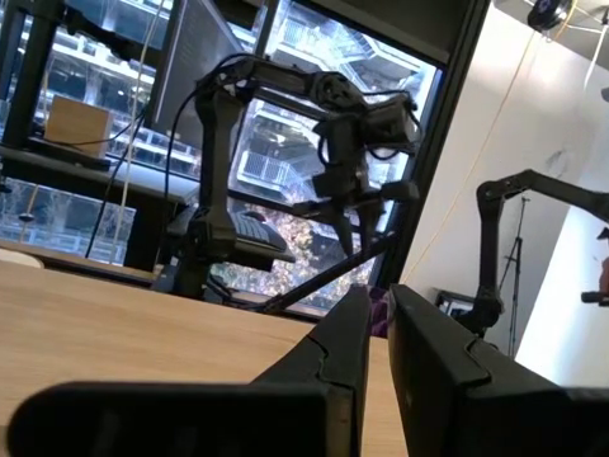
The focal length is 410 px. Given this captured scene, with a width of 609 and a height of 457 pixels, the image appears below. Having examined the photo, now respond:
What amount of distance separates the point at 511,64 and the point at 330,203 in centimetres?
308.2

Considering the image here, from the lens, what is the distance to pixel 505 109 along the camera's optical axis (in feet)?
9.98

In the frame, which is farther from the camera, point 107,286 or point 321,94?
point 321,94

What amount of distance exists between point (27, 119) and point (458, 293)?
10.117 ft

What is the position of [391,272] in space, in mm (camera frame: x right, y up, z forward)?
(169, -85, 782)

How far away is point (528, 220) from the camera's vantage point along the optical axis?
328.0 centimetres

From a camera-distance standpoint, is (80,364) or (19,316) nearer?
(80,364)

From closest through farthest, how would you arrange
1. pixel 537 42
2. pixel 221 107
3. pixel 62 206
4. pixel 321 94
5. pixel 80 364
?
1. pixel 80 364
2. pixel 321 94
3. pixel 221 107
4. pixel 62 206
5. pixel 537 42

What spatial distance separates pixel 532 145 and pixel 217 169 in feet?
10.19

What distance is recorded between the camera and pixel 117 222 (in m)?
1.22

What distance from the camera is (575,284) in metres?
2.88

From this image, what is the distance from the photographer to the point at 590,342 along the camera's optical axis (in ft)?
9.19

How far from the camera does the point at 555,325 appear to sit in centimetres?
295.2

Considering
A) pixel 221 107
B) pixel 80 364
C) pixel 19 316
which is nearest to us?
pixel 80 364

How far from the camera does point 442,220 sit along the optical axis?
3256mm

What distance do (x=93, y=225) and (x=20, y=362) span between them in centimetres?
115.7

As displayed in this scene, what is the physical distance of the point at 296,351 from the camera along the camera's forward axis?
0.07 metres

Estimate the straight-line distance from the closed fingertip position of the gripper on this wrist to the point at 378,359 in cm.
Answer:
28.5

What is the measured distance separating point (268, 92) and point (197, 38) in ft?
1.50

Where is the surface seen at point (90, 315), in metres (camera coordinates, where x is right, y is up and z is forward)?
(-0.147, -0.060, 0.297)

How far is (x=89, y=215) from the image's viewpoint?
1.27m

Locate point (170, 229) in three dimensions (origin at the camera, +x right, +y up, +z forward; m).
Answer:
(-0.342, -0.002, 1.098)

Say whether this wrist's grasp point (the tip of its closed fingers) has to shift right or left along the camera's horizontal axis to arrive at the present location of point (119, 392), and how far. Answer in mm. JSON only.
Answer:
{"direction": "left", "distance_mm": 36}

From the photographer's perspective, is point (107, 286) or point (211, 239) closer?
point (107, 286)

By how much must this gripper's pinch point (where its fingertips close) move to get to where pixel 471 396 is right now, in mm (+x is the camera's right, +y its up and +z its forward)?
(2, -2, -55)

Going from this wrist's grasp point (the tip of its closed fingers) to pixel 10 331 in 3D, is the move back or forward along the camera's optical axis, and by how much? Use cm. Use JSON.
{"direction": "forward", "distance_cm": 14.0}

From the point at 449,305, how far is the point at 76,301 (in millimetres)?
3369
